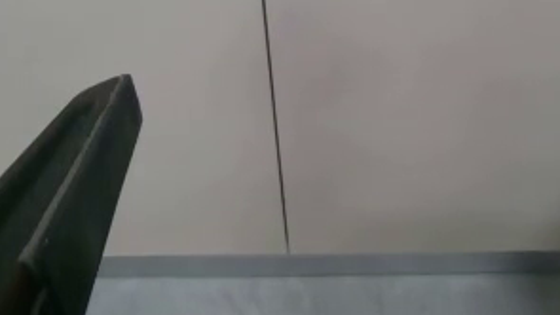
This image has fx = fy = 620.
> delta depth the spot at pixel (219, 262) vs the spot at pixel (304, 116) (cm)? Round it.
That's about 23cm.
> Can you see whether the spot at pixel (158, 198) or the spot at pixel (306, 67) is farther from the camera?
the spot at pixel (158, 198)
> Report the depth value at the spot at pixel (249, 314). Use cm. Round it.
Its depth is about 83cm.
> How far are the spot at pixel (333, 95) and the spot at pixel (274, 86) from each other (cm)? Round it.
Just about 6cm.
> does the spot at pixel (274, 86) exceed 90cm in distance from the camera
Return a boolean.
False
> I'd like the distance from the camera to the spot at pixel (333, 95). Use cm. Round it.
Around 62cm.
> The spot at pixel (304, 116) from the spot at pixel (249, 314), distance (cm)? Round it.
Estimated: 32cm.
